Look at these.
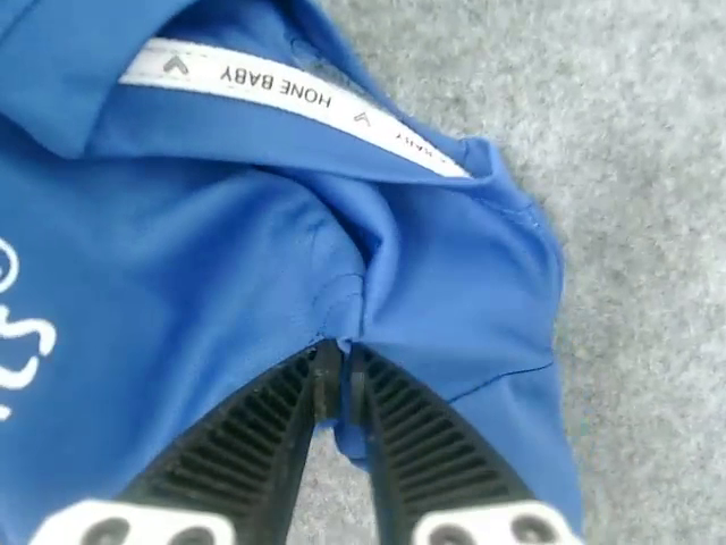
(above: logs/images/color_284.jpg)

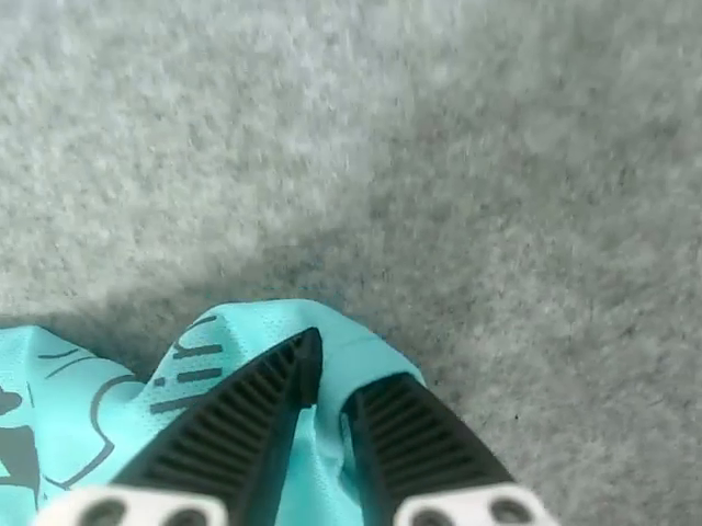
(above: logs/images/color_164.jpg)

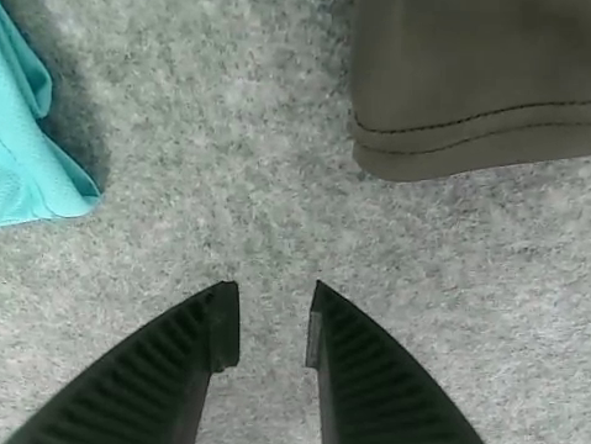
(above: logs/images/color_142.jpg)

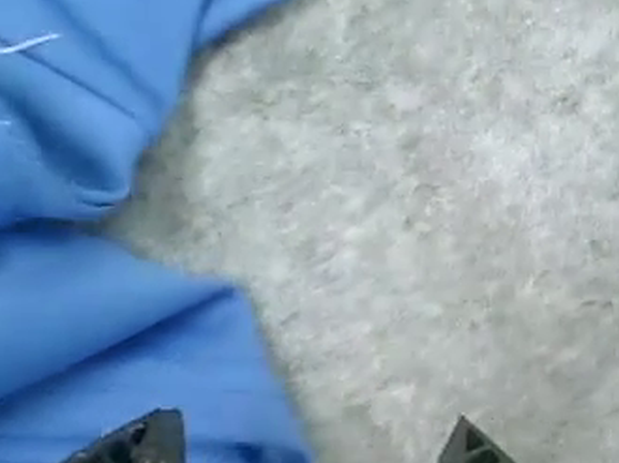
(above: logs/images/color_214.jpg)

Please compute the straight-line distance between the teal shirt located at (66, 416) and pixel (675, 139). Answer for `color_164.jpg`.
Straight line: 19.0 cm.
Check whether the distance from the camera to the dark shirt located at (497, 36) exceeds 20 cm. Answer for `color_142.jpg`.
No
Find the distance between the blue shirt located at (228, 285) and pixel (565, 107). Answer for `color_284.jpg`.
~11.4 cm
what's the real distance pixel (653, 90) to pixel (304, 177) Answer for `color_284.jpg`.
They're about 11.4 cm apart.
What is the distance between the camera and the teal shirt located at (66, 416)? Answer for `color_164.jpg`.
I'd say 14.0 cm.
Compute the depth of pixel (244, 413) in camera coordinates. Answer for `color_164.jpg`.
I'd estimate 9.8 cm.
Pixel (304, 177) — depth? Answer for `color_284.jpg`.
I'd say 13.5 cm.
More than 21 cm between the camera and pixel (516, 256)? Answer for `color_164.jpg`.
No
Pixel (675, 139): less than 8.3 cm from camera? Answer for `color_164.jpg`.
No
